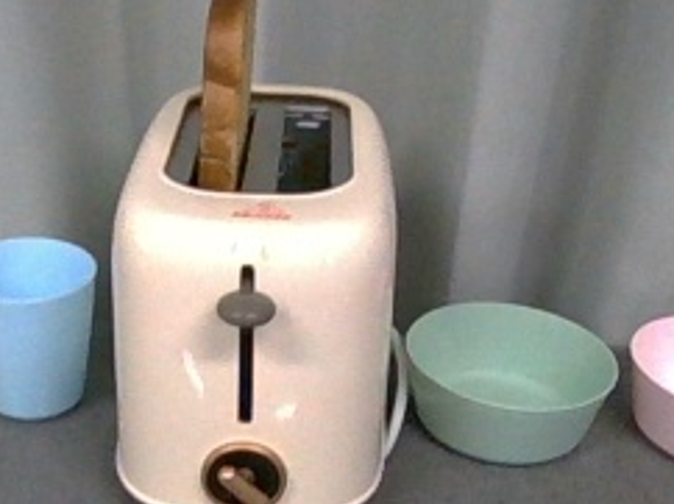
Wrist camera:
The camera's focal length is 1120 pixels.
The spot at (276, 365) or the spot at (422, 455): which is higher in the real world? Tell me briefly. It's the spot at (276, 365).
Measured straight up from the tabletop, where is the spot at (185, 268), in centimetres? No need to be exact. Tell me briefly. It's 15cm up.
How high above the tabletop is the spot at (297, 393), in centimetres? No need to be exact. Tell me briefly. Its height is 9cm.
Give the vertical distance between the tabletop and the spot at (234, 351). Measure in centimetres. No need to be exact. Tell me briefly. Its height is 11cm.
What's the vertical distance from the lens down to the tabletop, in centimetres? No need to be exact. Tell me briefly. The camera is at 35cm.
